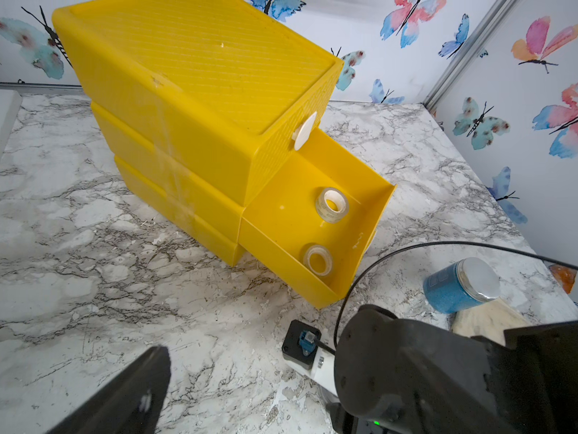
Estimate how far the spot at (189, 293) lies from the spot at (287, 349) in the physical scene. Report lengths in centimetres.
About 16.8 centimetres, straight-line.

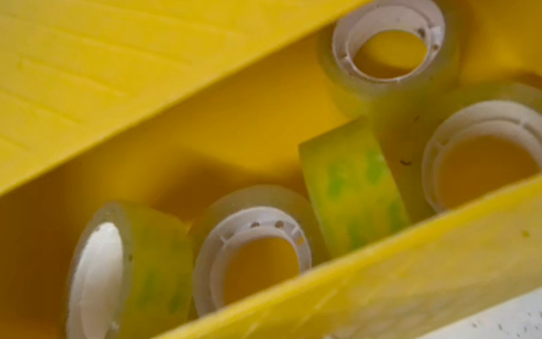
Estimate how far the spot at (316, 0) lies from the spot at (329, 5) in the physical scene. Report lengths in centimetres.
About 0.4 centimetres, straight-line.

